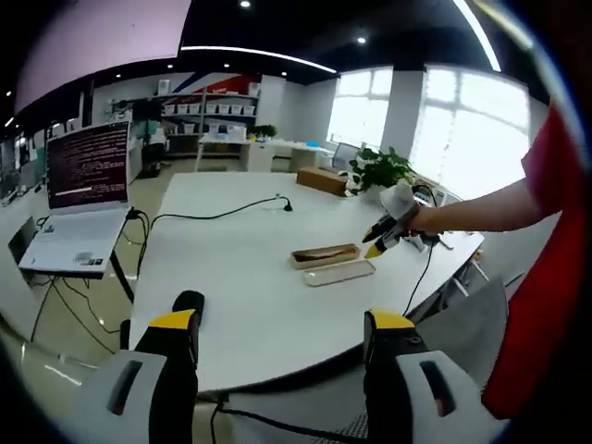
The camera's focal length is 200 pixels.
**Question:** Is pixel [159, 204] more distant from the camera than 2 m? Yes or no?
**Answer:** Yes

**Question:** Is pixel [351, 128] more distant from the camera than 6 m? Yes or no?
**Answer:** No

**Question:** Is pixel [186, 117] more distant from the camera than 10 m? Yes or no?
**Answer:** No

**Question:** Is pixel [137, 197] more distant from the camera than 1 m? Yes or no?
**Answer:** Yes

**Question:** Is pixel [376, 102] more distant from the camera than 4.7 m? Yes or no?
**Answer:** No

